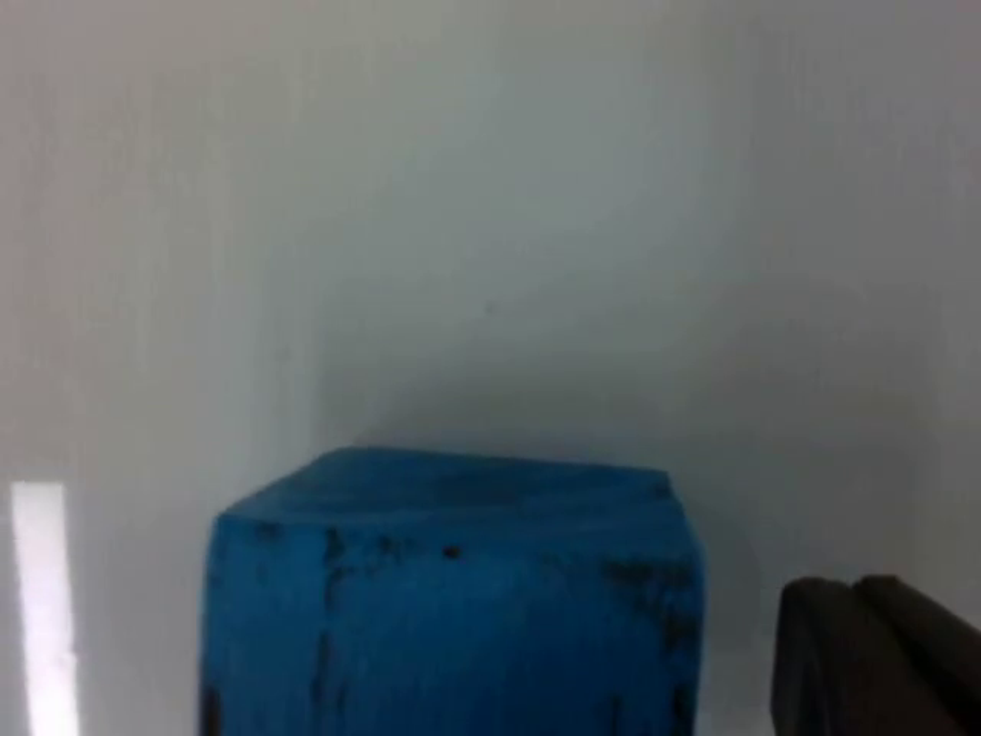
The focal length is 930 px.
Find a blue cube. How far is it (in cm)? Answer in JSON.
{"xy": [396, 591], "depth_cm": 9.1}
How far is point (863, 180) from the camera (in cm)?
13.2
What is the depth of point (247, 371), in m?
0.15
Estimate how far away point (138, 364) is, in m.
0.15
